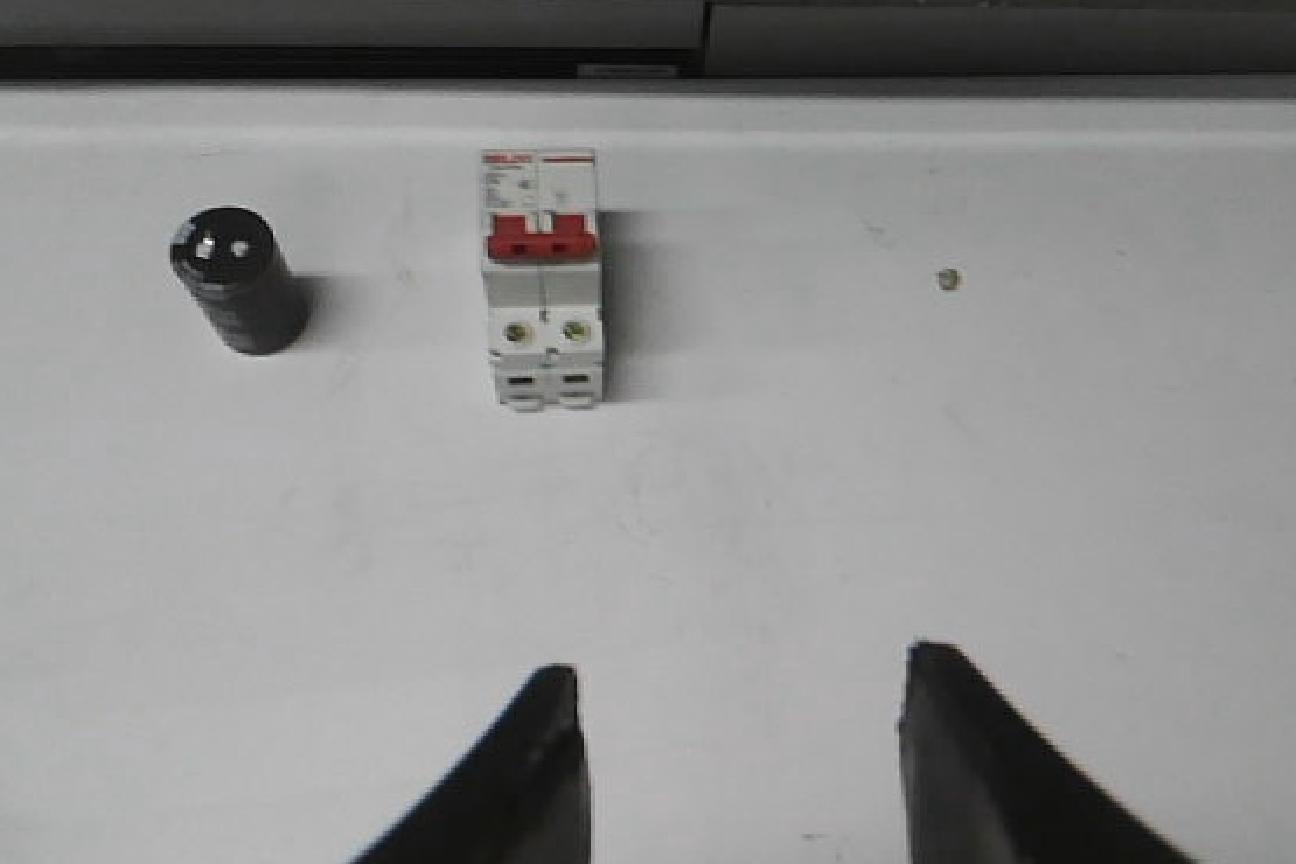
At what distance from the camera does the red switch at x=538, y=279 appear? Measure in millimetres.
It's about 345 mm away.
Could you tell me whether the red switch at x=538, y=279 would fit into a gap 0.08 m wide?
Yes
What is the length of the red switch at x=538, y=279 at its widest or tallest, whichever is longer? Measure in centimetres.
About 8.4 cm.
